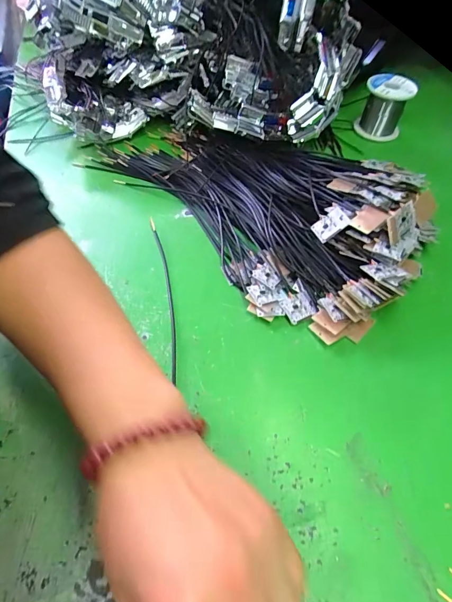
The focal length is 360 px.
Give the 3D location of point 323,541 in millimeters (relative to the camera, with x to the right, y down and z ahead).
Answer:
(61, 152, 230)

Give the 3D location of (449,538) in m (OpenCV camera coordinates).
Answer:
(0.143, 0.152, 0.233)

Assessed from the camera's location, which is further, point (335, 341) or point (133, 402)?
point (335, 341)

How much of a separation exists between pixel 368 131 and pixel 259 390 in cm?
40.8

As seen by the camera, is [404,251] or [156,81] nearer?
[404,251]

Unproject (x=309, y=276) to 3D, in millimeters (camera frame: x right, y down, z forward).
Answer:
(79, -23, 343)

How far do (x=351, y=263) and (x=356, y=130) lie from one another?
0.891 feet

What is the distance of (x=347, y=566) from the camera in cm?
22.3

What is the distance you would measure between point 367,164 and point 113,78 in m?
0.352

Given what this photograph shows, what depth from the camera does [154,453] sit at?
6.81 inches

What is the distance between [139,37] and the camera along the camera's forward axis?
452 millimetres

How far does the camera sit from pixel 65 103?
0.503 meters

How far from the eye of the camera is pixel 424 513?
24.2 centimetres

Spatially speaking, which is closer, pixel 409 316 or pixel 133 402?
pixel 133 402

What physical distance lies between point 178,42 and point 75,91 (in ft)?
0.572

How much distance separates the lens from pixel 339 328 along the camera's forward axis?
31.0 centimetres

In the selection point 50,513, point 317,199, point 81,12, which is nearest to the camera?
point 50,513

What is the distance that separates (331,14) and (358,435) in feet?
1.530

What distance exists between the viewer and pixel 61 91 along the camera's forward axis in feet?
1.727

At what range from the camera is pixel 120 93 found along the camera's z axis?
20.05 inches

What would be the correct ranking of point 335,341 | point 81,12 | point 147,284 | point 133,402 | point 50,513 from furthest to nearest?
point 81,12, point 147,284, point 335,341, point 50,513, point 133,402

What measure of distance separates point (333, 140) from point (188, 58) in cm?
21.8

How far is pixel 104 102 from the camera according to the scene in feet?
1.626
